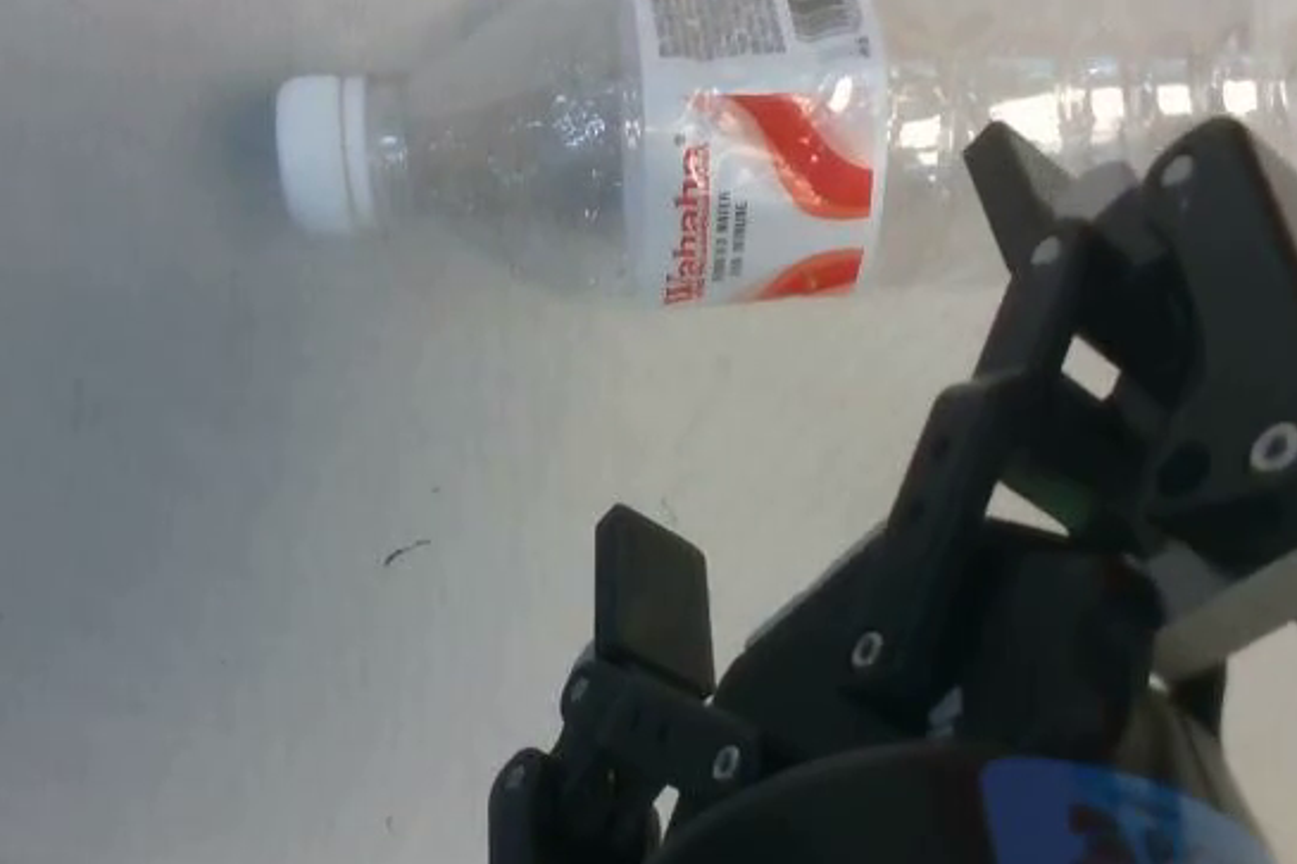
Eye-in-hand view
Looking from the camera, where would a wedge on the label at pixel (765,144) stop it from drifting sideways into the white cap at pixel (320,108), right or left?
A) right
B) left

B)

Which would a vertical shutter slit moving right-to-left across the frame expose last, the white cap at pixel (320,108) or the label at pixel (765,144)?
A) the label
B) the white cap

B)

